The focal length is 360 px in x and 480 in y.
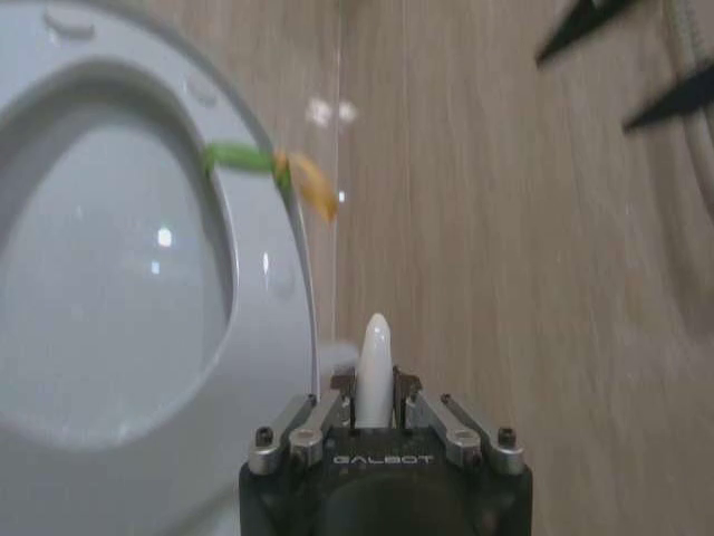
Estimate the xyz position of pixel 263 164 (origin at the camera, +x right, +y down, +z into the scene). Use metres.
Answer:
(-0.120, -0.100, 0.452)

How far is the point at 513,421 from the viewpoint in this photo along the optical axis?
1.690ft

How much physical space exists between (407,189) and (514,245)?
0.271 m

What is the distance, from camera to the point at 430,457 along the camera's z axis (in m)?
0.123

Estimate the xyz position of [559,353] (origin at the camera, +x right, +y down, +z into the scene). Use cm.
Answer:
(26.7, 8.2, 48.1)

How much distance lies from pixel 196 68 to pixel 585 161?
0.527 metres

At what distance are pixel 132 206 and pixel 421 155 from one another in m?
0.532

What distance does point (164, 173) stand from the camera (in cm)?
42.8

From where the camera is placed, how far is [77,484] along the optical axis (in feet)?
0.841

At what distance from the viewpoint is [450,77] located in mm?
717

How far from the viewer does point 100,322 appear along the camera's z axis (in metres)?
0.339

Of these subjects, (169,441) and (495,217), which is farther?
(495,217)

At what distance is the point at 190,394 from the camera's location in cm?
30.1

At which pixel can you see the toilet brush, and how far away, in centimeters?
(373,370), 19.1 centimeters

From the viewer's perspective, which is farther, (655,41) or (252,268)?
(655,41)

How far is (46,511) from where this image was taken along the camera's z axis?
250mm

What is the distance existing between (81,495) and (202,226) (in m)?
0.231

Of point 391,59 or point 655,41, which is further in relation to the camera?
point 391,59
